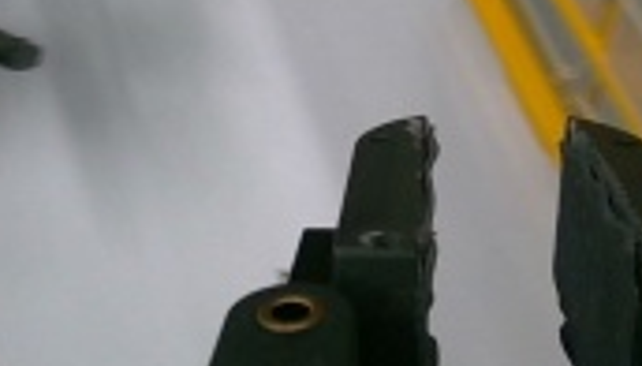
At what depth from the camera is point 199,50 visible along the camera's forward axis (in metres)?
0.517

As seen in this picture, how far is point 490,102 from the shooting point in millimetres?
474

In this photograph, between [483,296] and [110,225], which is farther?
[110,225]

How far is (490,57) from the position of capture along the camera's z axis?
1.591 ft

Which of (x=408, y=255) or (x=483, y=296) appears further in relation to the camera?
(x=483, y=296)

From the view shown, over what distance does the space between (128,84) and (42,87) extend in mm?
54

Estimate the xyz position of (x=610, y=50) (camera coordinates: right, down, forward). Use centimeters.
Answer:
(12.3, -5.6, 33.1)

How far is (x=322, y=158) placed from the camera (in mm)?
475

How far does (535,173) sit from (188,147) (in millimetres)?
203

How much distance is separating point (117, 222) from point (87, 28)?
139 mm

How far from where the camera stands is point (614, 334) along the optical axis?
7.9 centimetres

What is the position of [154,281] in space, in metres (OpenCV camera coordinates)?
(-0.088, 0.053, 0.460)

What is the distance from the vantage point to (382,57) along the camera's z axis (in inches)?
19.53

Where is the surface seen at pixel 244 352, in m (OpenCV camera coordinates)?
(-0.006, 0.013, 0.064)

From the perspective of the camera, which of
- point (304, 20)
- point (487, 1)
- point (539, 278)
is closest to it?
point (539, 278)

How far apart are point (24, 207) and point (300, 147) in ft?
0.530

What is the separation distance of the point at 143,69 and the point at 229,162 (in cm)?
8.8

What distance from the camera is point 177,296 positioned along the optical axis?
0.455m

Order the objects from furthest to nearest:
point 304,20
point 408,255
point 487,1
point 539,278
point 304,20 → point 487,1 → point 539,278 → point 408,255

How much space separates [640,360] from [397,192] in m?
0.029

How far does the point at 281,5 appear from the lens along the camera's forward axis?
52.2 cm

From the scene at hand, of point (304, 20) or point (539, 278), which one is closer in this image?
point (539, 278)

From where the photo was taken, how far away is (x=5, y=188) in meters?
0.495
